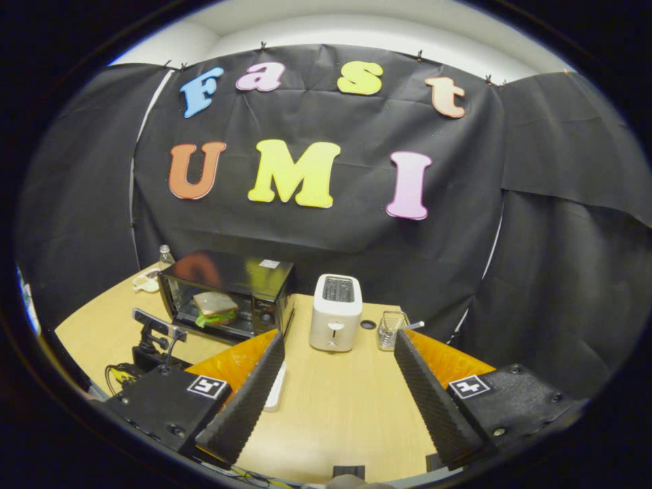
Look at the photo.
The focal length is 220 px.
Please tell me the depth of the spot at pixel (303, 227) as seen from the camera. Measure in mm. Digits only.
845
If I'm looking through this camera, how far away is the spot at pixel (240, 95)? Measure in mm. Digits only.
718
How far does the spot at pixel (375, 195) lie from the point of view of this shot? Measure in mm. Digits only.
789
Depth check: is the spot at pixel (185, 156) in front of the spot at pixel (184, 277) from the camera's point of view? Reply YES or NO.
NO
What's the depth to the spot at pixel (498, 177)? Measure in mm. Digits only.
692
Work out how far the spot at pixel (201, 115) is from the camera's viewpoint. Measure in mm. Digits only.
739
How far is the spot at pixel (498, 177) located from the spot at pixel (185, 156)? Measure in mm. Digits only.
1432
